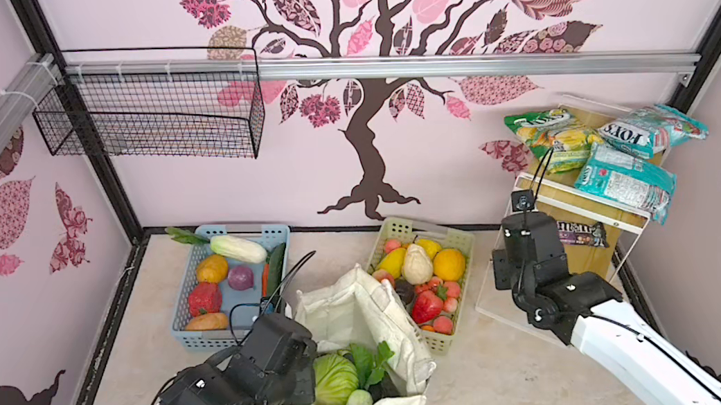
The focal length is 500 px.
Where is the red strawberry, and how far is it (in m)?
(427, 306), 1.037 m
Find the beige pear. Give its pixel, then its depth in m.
(417, 270), 1.051 m
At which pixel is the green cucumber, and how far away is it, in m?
(275, 264), 1.070 m
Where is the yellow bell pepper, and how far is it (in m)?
(214, 268), 1.082 m
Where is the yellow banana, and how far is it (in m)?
(392, 262), 1.096 m
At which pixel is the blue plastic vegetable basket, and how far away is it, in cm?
(230, 279), 109.4 cm
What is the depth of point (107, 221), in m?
1.17
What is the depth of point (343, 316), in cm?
92.4
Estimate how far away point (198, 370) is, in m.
0.53
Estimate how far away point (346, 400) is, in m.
0.84
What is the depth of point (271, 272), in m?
1.05
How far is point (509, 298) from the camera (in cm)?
110.5
